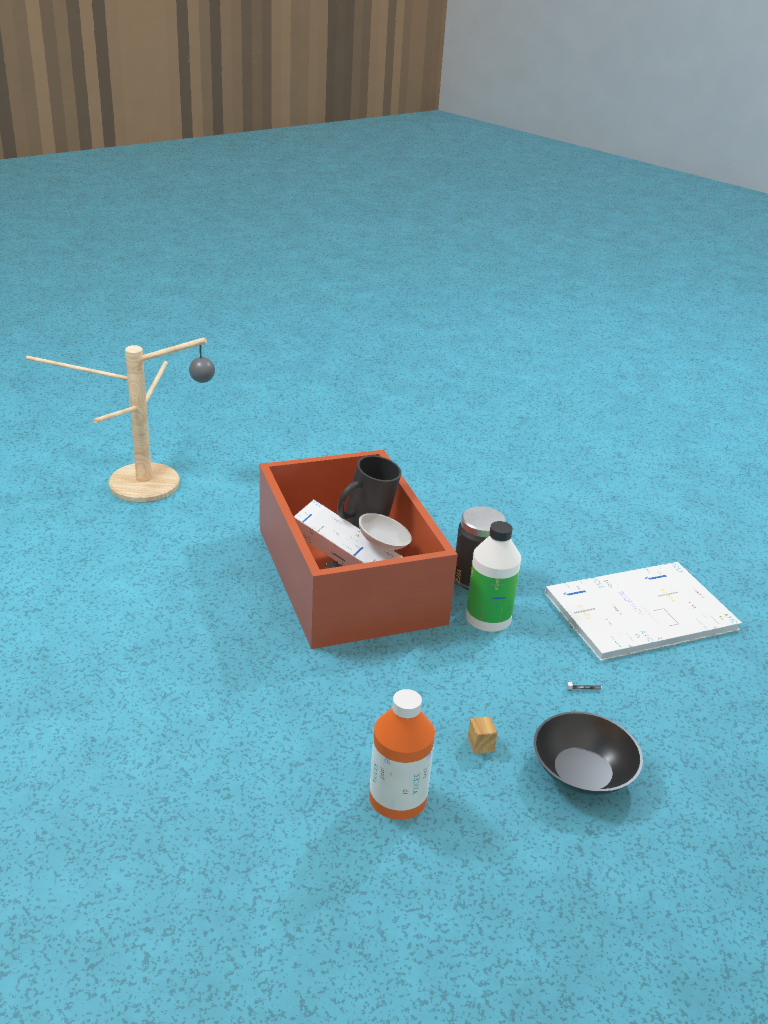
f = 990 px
As the crow flies, the bottle located at (401,758) to the mug located at (370,489) is 0.47 m.
As the crow flies, the surface at (351,604) to the bowl located at (587,752) is 0.35 m.
As the crow flies, the surface at (475,539) to the surface at (444,546) is 0.08 m.
As the crow flies, the surface at (724,307) to the surface at (339,84) is 2.39 m.
